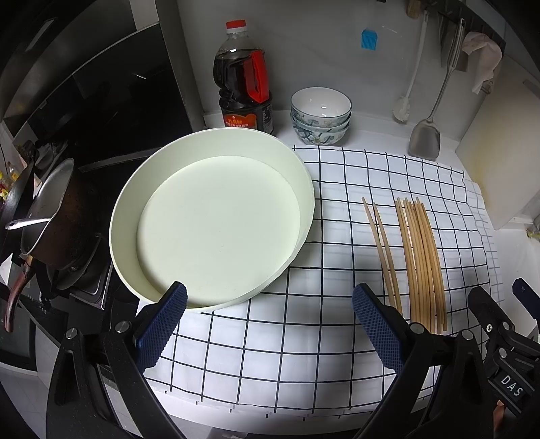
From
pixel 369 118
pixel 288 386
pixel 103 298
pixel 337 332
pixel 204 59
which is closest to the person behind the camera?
pixel 288 386

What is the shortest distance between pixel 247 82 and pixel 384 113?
334 mm

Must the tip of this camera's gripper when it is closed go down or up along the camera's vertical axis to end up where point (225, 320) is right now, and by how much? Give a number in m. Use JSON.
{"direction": "down", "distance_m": 0.087}

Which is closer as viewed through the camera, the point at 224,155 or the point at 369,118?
the point at 224,155

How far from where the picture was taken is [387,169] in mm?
348

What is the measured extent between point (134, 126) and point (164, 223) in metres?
0.274

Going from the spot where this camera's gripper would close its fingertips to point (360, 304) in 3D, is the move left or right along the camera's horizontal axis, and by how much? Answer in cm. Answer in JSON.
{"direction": "right", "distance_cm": 4.8}

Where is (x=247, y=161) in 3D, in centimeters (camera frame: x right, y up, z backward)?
(-3.9, 11.2, -34.8)

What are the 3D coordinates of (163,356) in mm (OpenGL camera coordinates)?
(-145, -179, -214)

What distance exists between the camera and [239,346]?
0.743ft

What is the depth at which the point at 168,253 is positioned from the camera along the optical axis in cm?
27.1

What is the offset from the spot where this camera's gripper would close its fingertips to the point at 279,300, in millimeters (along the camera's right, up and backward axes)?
(13, -62, -126)

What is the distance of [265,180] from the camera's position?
1.073ft

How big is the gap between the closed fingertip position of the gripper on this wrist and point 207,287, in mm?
148

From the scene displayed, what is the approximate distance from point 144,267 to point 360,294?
0.931 ft

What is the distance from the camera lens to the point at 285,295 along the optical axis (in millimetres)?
259

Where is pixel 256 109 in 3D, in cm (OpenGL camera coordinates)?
(-2.4, 20.5, -32.4)

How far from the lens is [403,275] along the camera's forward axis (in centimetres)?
26.1

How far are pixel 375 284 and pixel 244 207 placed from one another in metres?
0.223

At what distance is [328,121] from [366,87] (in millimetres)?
170

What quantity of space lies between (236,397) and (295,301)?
0.499ft

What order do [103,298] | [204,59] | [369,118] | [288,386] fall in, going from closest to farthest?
[288,386] → [103,298] → [204,59] → [369,118]

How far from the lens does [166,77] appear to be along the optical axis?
270 millimetres

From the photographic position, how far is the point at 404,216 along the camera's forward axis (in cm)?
31.0

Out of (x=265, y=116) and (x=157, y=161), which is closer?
(x=157, y=161)

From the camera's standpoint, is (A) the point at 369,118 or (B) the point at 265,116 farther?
(A) the point at 369,118

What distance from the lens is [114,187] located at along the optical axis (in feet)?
1.274
